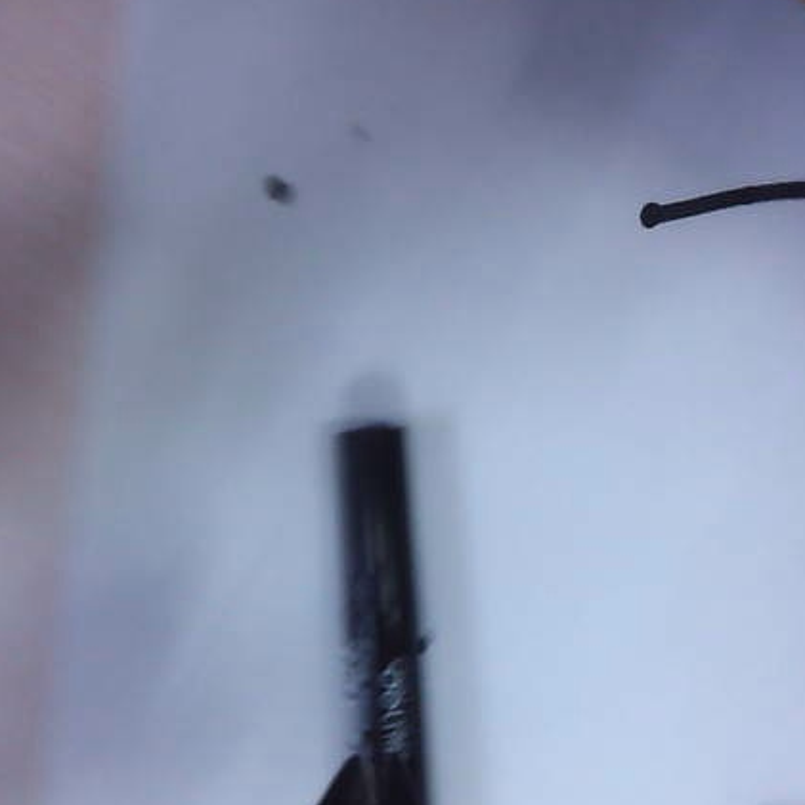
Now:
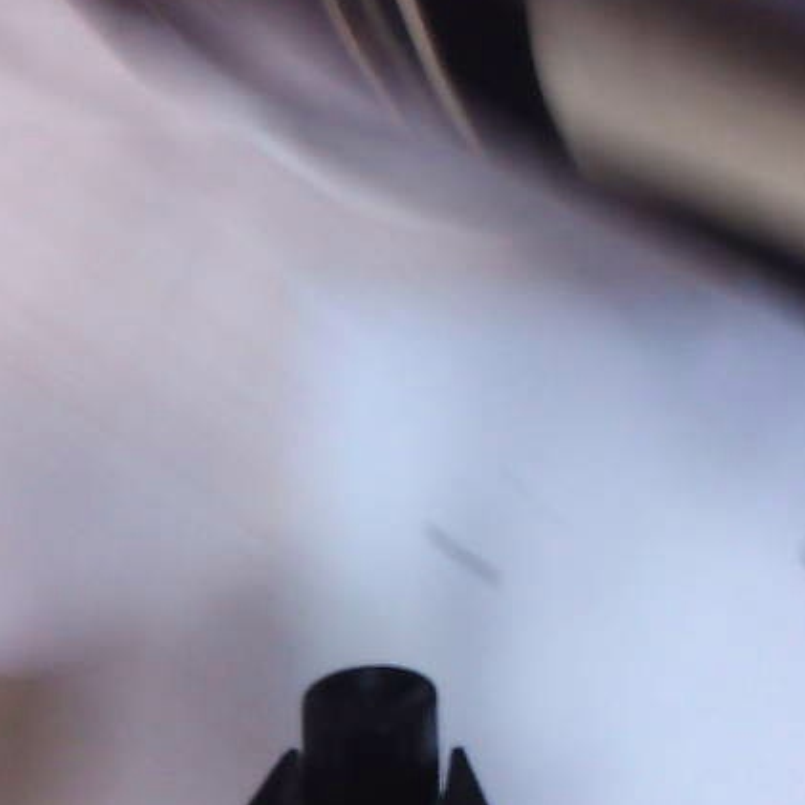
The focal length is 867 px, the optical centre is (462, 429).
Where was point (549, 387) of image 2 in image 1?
[399, 6]
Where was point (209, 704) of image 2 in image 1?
[8, 349]
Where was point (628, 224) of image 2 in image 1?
out of view
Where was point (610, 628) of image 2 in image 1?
[453, 271]
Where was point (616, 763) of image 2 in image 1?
[452, 404]
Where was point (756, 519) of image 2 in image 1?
[605, 163]
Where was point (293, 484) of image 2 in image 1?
[99, 103]
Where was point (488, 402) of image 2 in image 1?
[330, 19]
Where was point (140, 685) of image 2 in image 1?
out of view
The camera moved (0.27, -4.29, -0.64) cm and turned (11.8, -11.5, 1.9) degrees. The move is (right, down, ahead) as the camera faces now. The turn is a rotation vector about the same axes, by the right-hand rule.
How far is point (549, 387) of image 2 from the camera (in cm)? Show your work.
Same point in image 1: (399, 6)
Lens distortion: small
Corrected for the turn = (399, 6) rotated by (-11.8, 11.5, -1.9) degrees = (562, 208)
Parallax in y = 208 - 387 = -179 px
Pixels from centre = 208 - 429 = -221 px
Depth = (focal length * move down - pixels from centre * move ahead) / parallax = (867 * (-4.29) - (-221) * (-0.64)) / (-179) = (-3719.43 - 141.44) / (-179) = -3860.87 / (-179) = 21.6 cm
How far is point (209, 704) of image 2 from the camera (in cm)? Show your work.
Same point in image 1: (8, 349)
Lens distortion: small
Corrected for the turn = (8, 349) rotated by (-11.8, 11.5, -1.9) degrees = (211, 539)
Parallax in y = 539 - 704 = -165 px
Pixels from centre = 539 - 429 = 110 px
Depth = (focal length * move down - pixels from centre * move ahead) / parallax = (867 * (-4.29) - 110 * (-0.64)) / (-165) = (-3719.43 - (-70.4)) / (-165) = -3649.03 / (-165) = 22.1 cm
